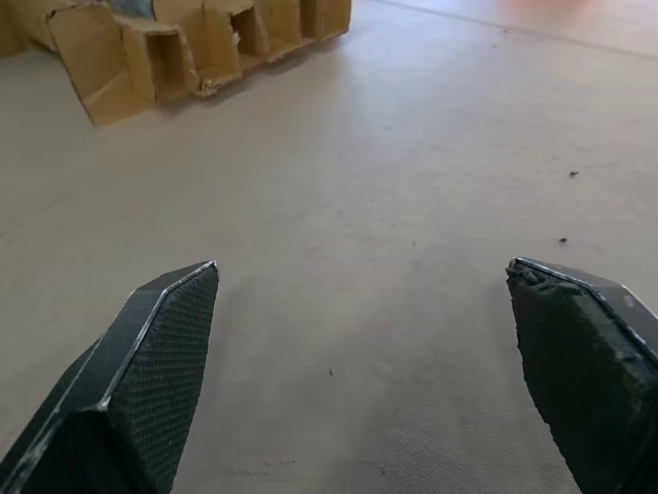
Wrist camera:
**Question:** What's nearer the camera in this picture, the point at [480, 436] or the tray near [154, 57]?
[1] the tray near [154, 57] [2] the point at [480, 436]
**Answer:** 2

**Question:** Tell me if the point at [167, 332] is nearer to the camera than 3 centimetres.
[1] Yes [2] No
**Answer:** 2

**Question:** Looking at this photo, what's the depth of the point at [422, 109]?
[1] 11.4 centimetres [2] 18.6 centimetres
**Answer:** 2

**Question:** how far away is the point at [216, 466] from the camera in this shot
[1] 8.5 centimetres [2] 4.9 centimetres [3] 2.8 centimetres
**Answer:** 1

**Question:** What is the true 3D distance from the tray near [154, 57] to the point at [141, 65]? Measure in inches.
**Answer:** 0.3 inches

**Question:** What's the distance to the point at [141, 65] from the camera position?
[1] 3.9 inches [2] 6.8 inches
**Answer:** 2

